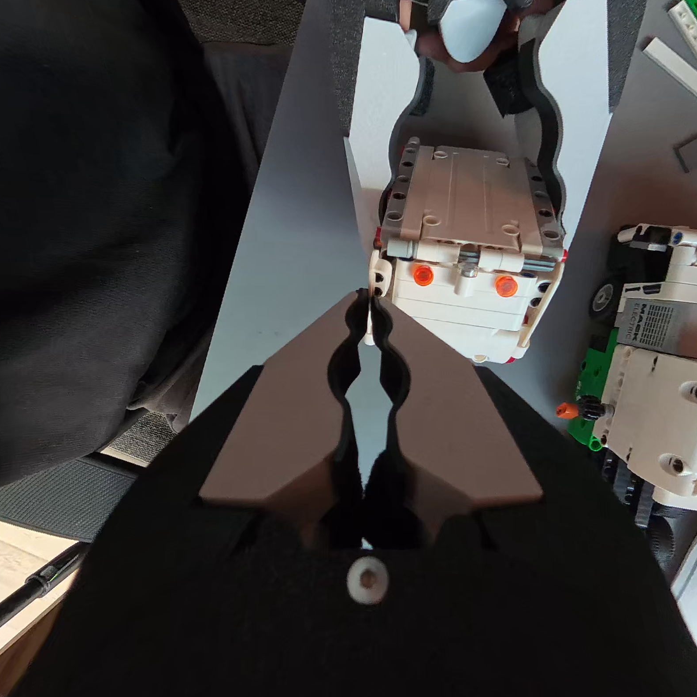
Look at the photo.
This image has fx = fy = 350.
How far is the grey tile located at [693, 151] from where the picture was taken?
The grey tile located at [693, 151] sits 19 cm from the camera.
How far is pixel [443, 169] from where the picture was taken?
Pixel [443, 169] sits 17 cm from the camera.
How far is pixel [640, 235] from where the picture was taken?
Pixel [640, 235] sits 16 cm from the camera.
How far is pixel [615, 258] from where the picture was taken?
Pixel [615, 258] sits 20 cm from the camera.
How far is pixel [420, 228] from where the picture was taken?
Pixel [420, 228] sits 14 cm from the camera.
